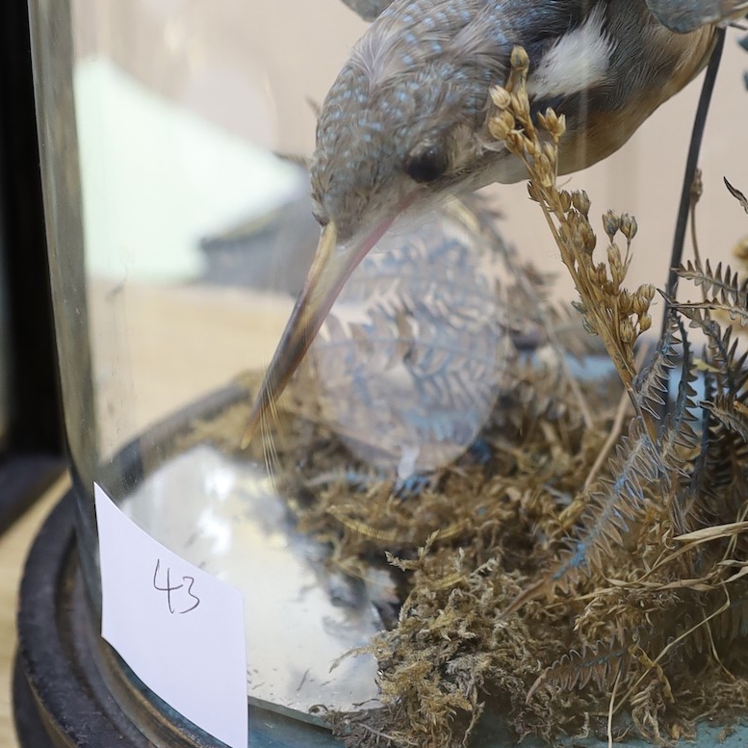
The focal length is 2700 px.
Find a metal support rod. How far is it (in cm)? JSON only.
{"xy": [693, 167], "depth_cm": 47.5}
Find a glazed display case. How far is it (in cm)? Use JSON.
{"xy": [532, 88], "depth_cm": 44.4}
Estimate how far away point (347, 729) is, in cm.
43.6
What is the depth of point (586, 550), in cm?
43.9
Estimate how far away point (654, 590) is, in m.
0.435
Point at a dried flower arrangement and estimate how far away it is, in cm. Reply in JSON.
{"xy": [636, 480], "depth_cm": 44.0}
